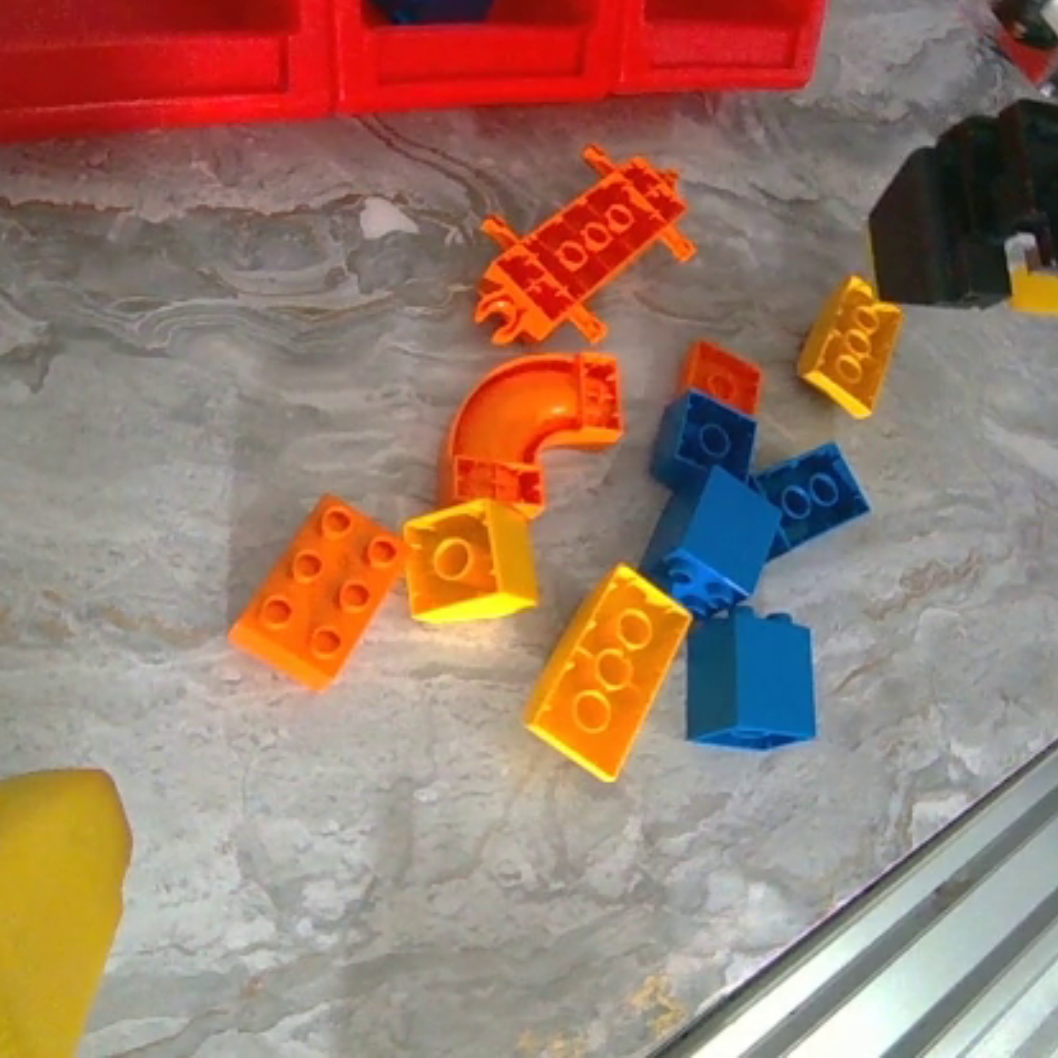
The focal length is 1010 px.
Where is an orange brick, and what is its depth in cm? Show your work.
Location: (302, 624)
Edge pixels: (275, 666), (368, 519)
Size in the image = √((368 - 275)² + (666 - 519)²) = 174 px
Actual size ≈ 5.0 cm
Distance = focal length × actual size / size in the image = 1010 × 5.0 / 174 = 29.0 cm
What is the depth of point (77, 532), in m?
0.28
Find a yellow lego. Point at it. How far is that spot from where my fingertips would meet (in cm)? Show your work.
Where the fingertips would meet: at (621, 823), depth ≈ 9.3 cm
Yellow lego: at (609, 663), depth ≈ 32.5 cm
Ahead = object depth - fingertip depth = 32.5 - 9.3 = 23.2 cm
Right of the fingertips ≈ -0.1 cm
Down from the fingertips ≈ 3.5 cm
Distance = √(ahead² + right² + down²) = √(23.2² + (-0.1)² + 3.5²) = 23.5 cm
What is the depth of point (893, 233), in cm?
37.8
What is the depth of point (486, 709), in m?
0.32
